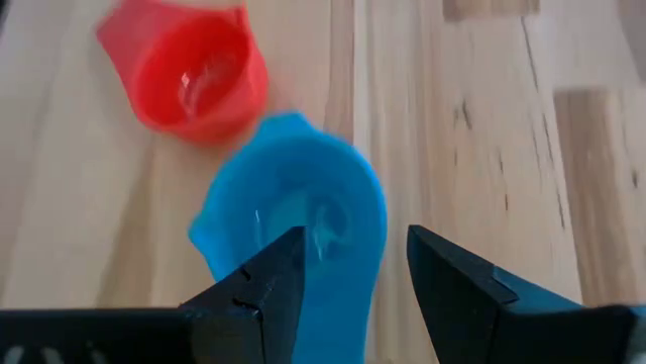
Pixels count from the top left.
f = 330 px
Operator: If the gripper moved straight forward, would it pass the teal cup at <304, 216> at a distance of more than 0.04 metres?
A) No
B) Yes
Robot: A) No
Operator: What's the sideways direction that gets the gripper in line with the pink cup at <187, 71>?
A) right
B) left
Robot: B) left
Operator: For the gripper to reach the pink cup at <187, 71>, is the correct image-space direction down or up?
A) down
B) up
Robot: B) up
